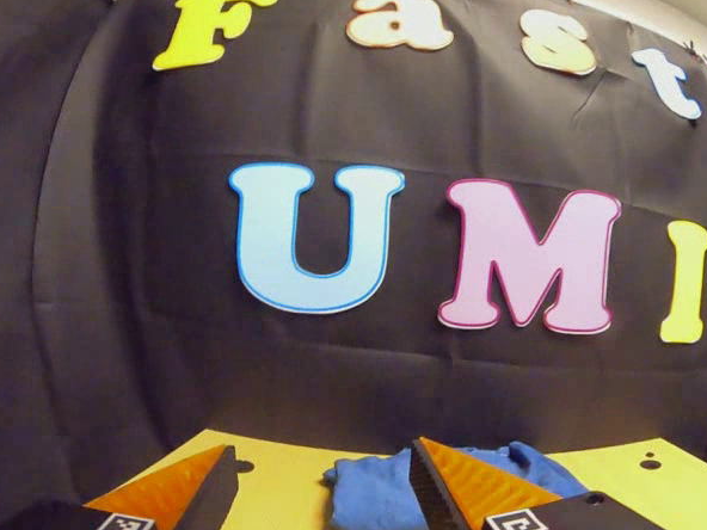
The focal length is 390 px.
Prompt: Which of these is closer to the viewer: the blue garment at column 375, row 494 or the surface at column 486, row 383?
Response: the blue garment at column 375, row 494

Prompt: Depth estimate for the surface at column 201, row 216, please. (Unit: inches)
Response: ~27.5 inches

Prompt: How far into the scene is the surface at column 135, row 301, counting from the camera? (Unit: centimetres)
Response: ~70.8 centimetres

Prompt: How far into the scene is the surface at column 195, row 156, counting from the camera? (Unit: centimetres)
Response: ~70.6 centimetres

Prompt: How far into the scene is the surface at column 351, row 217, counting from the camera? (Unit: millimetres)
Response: ~668 millimetres

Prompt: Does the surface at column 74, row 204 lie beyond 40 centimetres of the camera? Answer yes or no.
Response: yes

